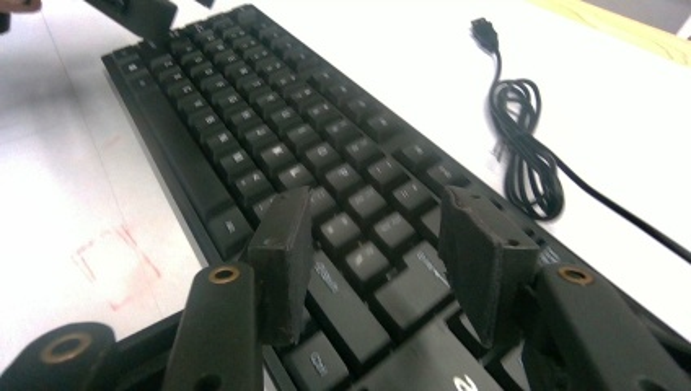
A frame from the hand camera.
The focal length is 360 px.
Locate any keys and estimate the distance from the camera (cm).
Answer: 377,204, 16.3cm
